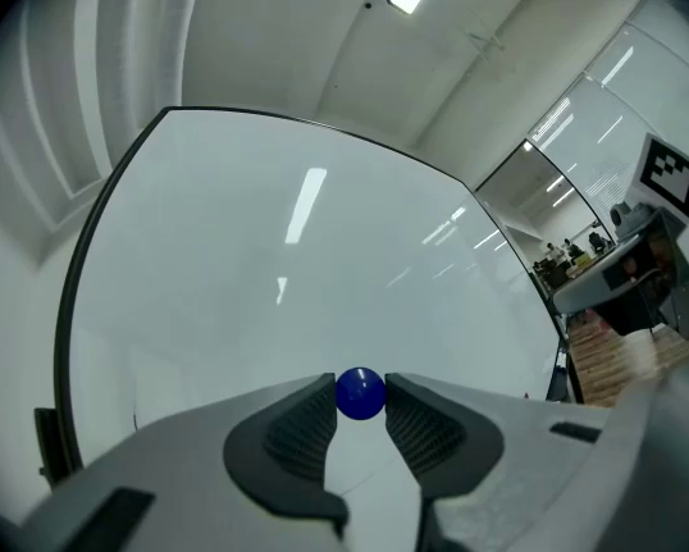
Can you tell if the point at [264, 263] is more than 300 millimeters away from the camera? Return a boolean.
false
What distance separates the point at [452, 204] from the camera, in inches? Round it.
roughly 22 inches
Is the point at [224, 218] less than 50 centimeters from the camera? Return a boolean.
true
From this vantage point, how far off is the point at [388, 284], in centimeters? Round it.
roughly 25 centimeters
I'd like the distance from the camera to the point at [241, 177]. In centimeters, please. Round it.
roughly 25 centimeters
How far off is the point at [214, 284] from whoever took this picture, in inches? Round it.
roughly 7 inches
